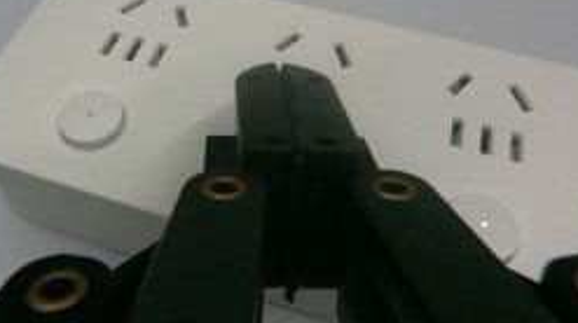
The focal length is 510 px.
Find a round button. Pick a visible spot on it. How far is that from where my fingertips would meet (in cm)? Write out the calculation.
Where the fingertips would meet: pixel (288, 145), depth: about 11.2 cm
Round button: pixel (90, 118), depth: about 11.3 cm
Forward = object depth - fingertip depth = 11.3 - 11.2 = 0.1 cm
Right of the fingertips: about -4.4 cm
Down from the fingertips: about -0.6 cm
Distance = sqrt(forward^2 + right^2 + down^2) = sqrt(0.1^2 + (-4.4)^2 + (-0.6)^2) = 4.4 cm
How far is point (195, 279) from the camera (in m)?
0.059
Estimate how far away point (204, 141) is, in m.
0.110
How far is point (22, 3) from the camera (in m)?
0.179
